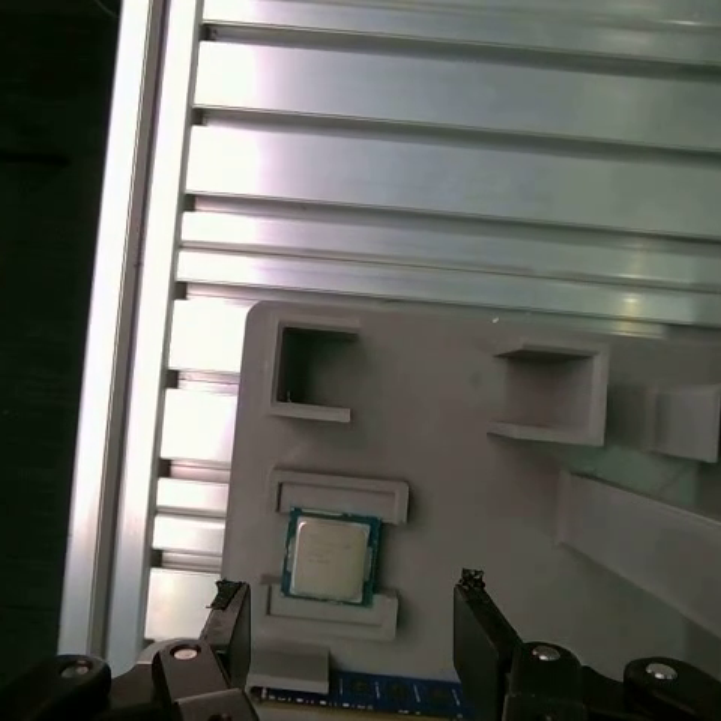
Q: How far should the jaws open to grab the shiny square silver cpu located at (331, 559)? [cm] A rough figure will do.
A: 4 cm
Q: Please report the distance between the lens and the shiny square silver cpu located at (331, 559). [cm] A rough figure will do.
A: 24 cm
